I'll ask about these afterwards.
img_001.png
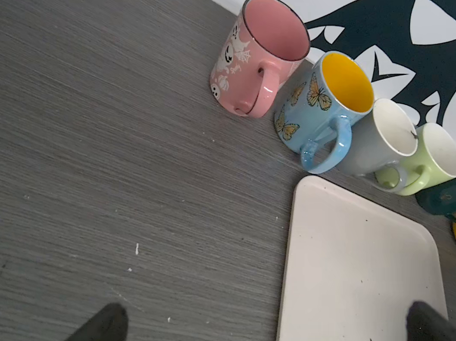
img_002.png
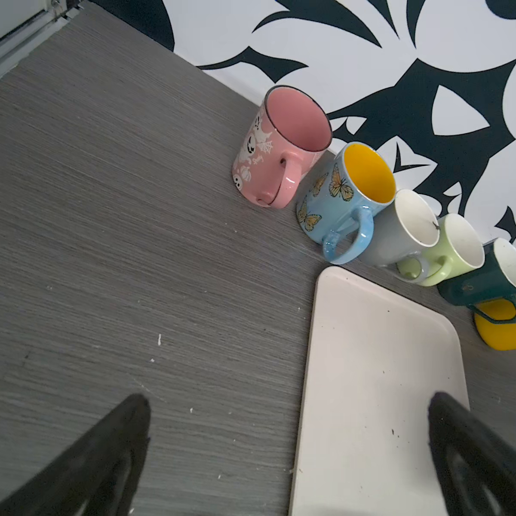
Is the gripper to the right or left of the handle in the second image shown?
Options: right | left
left
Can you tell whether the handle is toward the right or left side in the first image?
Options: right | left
right
